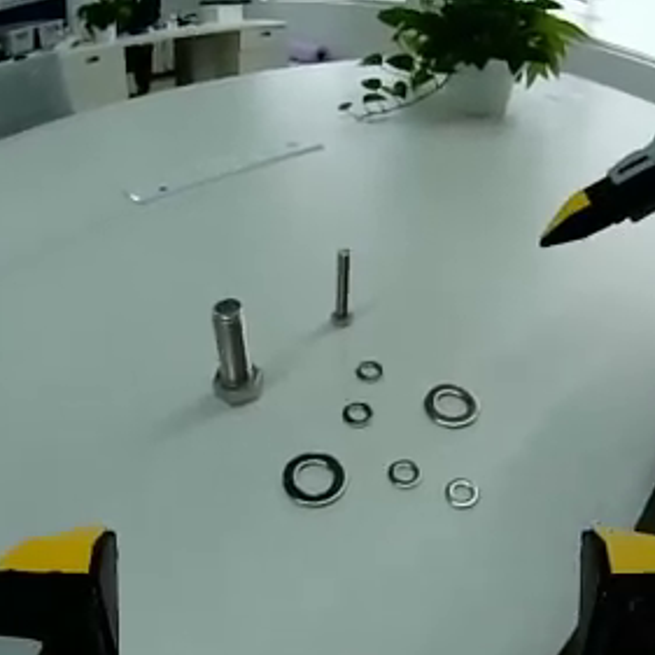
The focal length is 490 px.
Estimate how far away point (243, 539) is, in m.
0.239
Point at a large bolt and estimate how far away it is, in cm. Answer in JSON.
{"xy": [238, 381], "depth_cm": 30.7}
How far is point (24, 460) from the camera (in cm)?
26.2
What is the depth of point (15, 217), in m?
0.526
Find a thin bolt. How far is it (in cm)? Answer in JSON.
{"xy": [341, 290], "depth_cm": 36.4}
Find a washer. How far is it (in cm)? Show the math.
Position in the image: (299, 497)
Opposite edges: (283, 480), (346, 480)
Size in pixels = 346 − 283 = 63 px
Actual size ≈ 3.6 cm
Depth = focal length × actual size / size in pixels = 490 × 3.6 / 63 = 28.0 cm
